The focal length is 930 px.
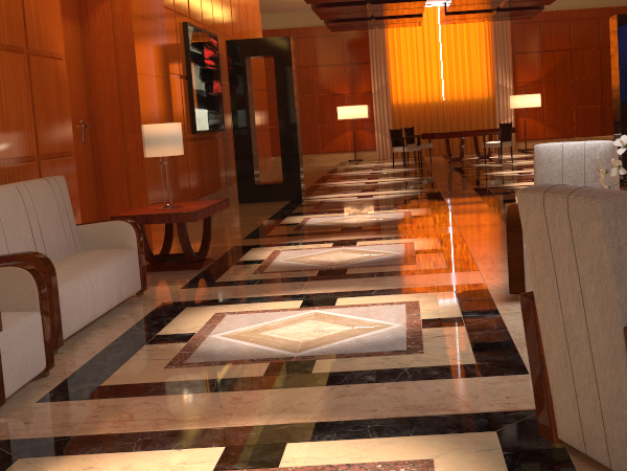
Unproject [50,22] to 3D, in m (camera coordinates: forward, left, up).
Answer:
(7.59, 2.10, 1.71)

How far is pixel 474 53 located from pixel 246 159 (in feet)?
41.0

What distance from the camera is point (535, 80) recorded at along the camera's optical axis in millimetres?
24946

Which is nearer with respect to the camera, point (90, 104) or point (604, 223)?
point (604, 223)

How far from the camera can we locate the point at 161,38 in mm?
10435

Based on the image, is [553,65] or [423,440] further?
[553,65]

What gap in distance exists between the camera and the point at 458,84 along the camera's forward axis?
82.2 ft

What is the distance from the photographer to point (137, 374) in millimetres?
4807

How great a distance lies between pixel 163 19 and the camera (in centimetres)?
1057

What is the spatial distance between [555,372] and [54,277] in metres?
3.17

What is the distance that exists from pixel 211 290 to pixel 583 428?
14.3ft

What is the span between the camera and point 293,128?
46.5ft

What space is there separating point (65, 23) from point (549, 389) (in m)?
7.08

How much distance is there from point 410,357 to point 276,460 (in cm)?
141

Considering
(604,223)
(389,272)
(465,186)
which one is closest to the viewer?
(604,223)

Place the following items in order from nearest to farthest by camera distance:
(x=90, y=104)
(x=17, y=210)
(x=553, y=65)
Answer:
(x=17, y=210), (x=90, y=104), (x=553, y=65)

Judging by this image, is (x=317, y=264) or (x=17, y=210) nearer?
(x=17, y=210)

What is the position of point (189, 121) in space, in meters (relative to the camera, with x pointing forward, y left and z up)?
(12.22, 1.61, 1.48)

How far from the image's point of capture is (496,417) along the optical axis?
3672 millimetres

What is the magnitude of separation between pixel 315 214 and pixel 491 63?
14458mm

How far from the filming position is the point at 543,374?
3187mm

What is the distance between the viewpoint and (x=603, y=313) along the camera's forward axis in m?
2.72

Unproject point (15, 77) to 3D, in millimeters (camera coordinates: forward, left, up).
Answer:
(6859, 2147, 1139)
